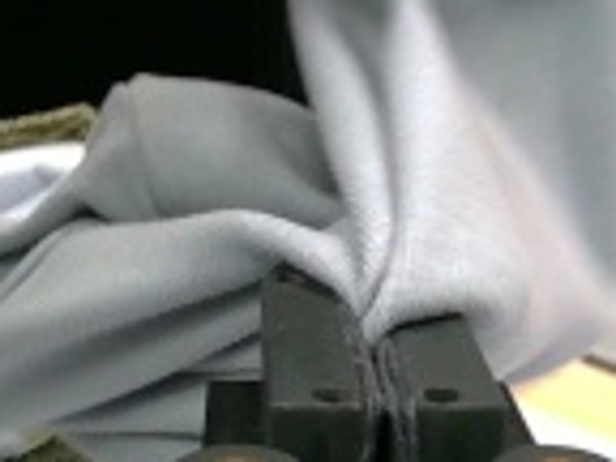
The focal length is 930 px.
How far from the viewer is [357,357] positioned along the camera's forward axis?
9.1 centimetres

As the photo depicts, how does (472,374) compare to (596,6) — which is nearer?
(472,374)

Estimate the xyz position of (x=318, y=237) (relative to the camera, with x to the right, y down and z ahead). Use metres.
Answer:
(0.001, 0.001, 0.117)

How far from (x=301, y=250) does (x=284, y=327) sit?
21 mm

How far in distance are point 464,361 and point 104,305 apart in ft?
0.202

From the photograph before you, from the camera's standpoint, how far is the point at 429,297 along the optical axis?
0.331 ft

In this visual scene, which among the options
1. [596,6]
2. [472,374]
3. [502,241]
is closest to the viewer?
[472,374]

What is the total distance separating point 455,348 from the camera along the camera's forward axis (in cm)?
9.2

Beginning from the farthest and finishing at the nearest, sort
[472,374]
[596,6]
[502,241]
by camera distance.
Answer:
[596,6]
[502,241]
[472,374]

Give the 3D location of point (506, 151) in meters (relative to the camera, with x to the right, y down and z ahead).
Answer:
(0.029, -0.012, 0.140)

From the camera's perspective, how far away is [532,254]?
132 millimetres

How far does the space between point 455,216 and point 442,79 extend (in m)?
0.023

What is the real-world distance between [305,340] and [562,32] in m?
0.078

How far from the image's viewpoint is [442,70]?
126 millimetres

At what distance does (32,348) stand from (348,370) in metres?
0.068

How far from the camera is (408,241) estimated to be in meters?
0.106

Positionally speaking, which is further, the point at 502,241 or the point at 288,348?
the point at 502,241

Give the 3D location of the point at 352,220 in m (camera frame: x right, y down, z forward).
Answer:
(0.005, -0.001, 0.116)

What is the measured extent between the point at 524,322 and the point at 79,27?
4.505ft

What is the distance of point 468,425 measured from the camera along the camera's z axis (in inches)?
3.15

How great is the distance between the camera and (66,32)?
139.4 centimetres

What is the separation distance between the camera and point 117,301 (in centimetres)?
13.1
